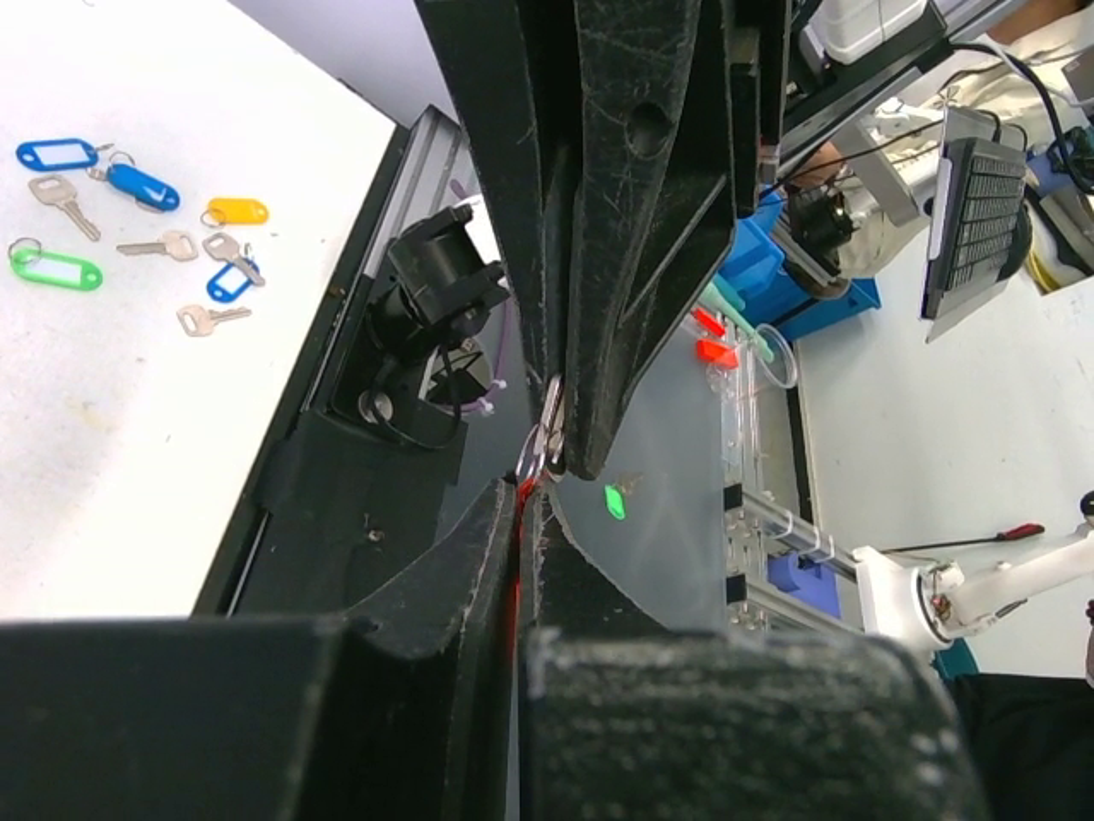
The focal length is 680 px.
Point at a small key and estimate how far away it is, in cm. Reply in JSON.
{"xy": [223, 247], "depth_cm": 51.9}
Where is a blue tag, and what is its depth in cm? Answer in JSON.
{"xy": [158, 195], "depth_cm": 49.6}
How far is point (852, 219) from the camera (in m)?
1.344
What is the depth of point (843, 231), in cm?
135.8
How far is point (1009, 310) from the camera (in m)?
2.229
